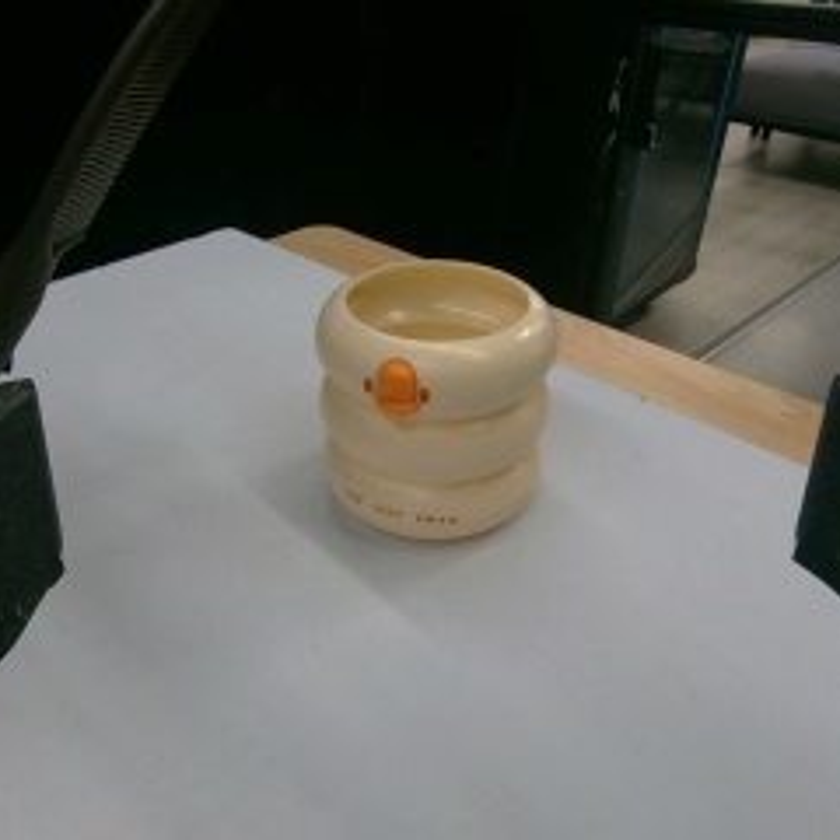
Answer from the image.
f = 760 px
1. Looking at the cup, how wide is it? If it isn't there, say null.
96 millimeters.
